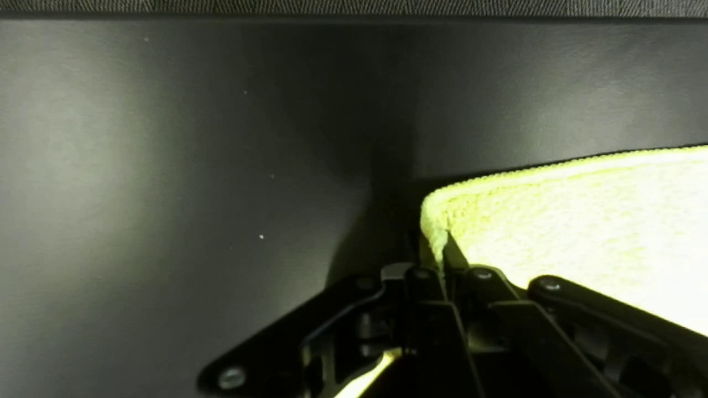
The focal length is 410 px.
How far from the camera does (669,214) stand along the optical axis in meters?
0.18

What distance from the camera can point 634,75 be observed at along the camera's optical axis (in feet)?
0.53

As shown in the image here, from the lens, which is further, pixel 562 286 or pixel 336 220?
pixel 336 220

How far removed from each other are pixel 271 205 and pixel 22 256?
114 millimetres

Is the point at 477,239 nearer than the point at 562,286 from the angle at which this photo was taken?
No

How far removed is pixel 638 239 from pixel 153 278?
21.8 centimetres

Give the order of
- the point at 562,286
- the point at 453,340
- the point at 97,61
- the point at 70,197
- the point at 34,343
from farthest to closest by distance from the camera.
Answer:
the point at 34,343 > the point at 70,197 > the point at 97,61 > the point at 562,286 > the point at 453,340

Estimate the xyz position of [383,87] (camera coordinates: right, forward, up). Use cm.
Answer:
(1.1, 15.8, 4.4)

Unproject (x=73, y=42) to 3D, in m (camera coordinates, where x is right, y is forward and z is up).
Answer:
(-0.102, 0.147, 0.057)

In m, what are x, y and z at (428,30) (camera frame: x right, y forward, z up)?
(0.027, 0.151, 0.063)

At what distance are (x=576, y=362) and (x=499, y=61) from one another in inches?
4.51

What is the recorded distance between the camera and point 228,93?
0.16 metres

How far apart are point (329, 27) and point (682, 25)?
13.3 cm

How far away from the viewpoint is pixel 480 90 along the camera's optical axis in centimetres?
16.0

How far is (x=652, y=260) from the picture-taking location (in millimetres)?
182

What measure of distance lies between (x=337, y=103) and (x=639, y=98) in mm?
122

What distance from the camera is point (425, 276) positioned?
12.8cm

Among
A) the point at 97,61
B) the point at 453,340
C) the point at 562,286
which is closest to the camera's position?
the point at 453,340

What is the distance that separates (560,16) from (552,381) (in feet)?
0.44

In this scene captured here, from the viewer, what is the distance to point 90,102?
15.5cm

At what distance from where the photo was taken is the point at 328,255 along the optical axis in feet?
0.61

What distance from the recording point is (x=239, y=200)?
174 millimetres

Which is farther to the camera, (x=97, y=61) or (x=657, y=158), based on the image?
(x=657, y=158)
